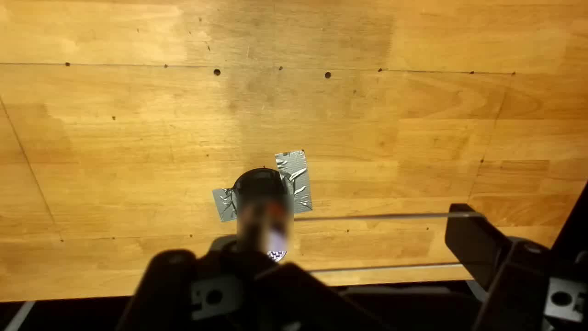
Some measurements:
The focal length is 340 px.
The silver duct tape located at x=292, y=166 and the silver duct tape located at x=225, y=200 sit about 13.3 centimeters from each other.
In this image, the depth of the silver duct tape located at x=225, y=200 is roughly 58.9 centimeters.
